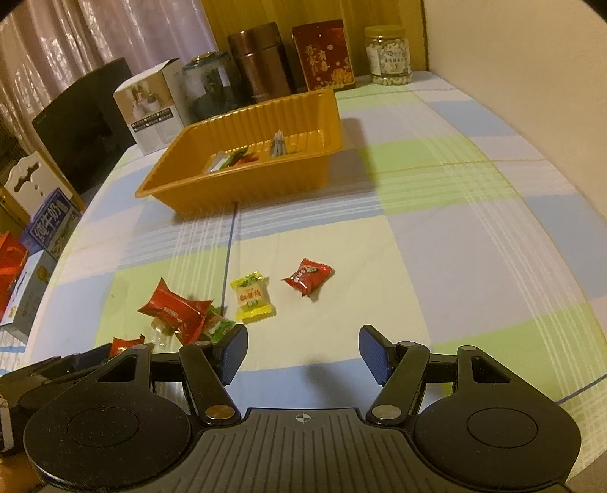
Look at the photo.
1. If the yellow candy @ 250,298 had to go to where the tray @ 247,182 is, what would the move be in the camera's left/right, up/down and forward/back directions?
Left: 1.9 cm, up: 12.5 cm, forward: 7.1 cm.
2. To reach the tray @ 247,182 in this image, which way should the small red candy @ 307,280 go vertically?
Up.
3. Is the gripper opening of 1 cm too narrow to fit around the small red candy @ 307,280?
Yes.
